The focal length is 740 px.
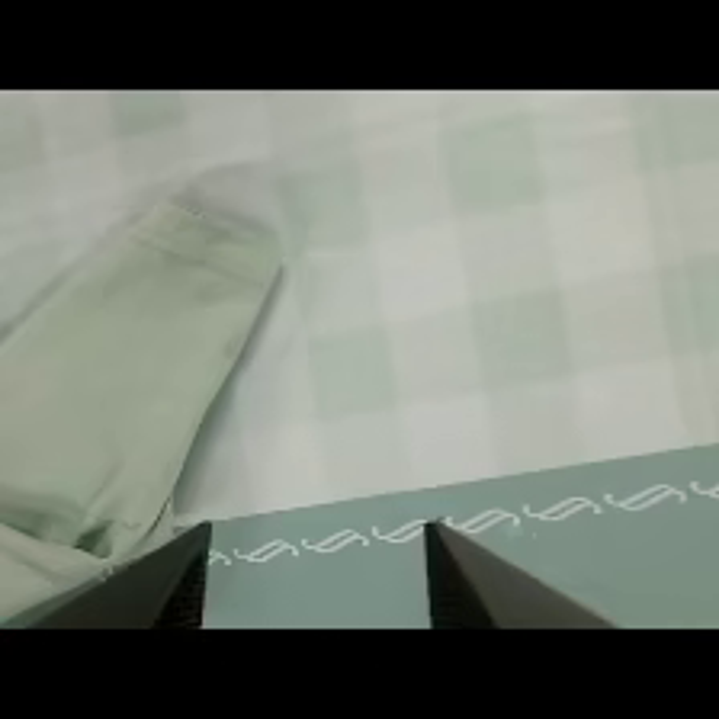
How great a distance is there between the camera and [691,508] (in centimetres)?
31.6

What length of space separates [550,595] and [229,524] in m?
0.24

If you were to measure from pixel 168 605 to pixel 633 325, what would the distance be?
25.1 centimetres

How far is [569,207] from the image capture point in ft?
1.07

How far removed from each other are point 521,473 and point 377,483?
0.216 ft

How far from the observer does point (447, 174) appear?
341mm

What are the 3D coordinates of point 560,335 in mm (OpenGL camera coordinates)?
(110, 29, -328)

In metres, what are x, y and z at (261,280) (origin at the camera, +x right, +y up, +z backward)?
(-0.025, 0.059, -0.360)

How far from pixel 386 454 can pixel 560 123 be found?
0.17m

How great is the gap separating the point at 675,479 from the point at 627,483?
0.063ft

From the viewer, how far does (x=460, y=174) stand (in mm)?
339

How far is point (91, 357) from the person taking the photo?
1.225 ft

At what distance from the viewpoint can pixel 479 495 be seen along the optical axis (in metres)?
0.34

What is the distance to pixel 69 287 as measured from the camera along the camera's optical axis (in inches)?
14.77

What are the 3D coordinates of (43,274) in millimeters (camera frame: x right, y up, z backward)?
(-140, 66, -383)

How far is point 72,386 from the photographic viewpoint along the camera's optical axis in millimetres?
375

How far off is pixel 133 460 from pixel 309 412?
0.09 m

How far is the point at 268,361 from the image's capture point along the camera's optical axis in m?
0.36
